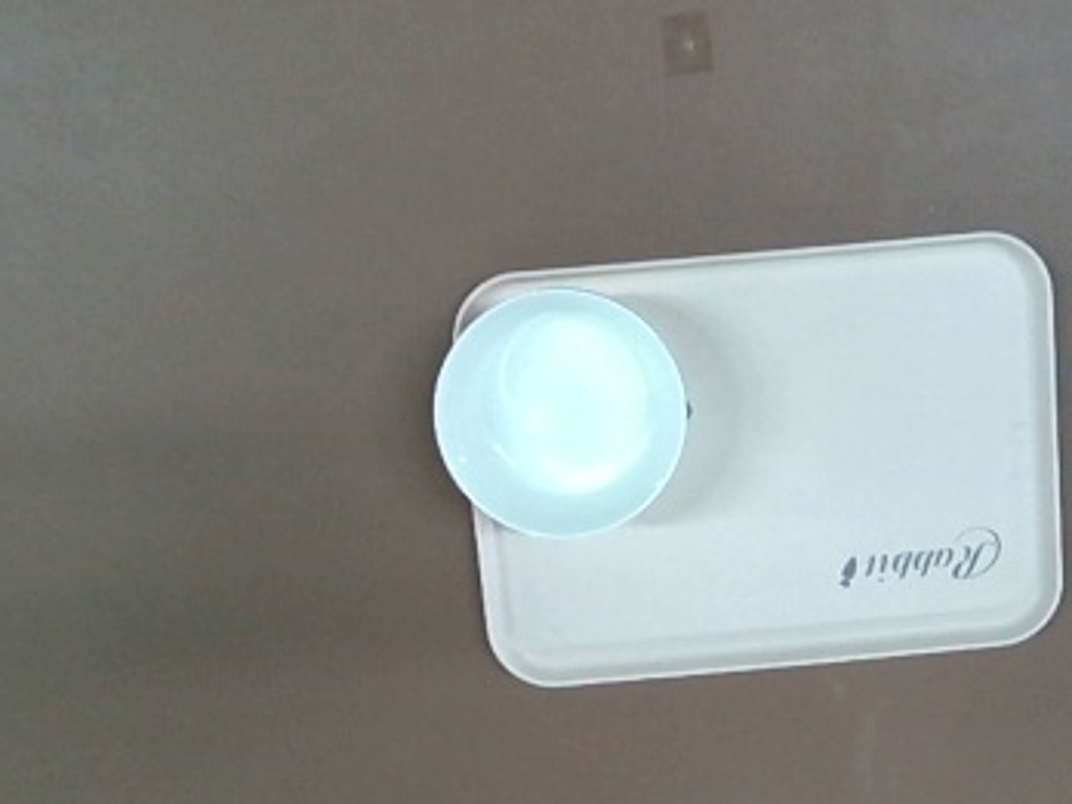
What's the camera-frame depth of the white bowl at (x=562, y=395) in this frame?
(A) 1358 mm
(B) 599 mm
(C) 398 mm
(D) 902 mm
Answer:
B
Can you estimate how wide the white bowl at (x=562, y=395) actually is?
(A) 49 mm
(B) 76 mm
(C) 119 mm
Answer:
C
